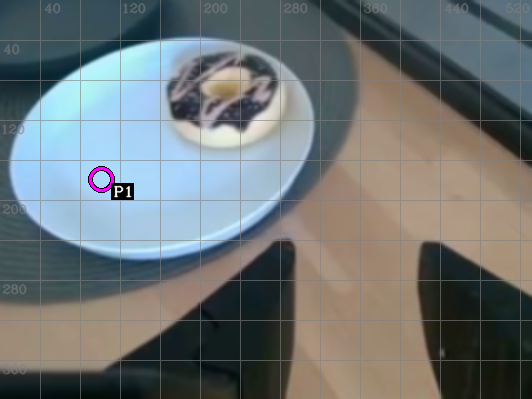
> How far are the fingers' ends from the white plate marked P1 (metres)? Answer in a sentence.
Distance from the claw tips to the white plate marked P1 is estimated at 0.278 metres.
